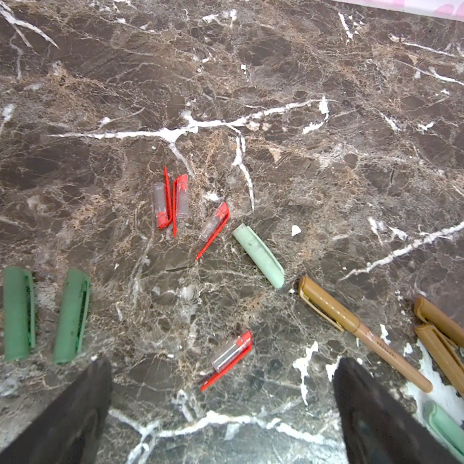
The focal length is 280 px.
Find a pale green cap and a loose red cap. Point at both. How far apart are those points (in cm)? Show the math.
Pale green cap: pixel (258, 255), depth ≈ 23.5 cm
Loose red cap: pixel (228, 358), depth ≈ 21.3 cm
Offset across the image ≈ 7.4 cm
Depth offset = 23.5 - 21.3 = 2.2 cm
Distance = sqrt(offset across the image^2 + depth offset^2) = sqrt(7.4^2 + 2.2^2) = 7.7 cm
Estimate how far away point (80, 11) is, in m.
0.283
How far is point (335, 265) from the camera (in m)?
0.259
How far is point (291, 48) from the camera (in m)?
0.328
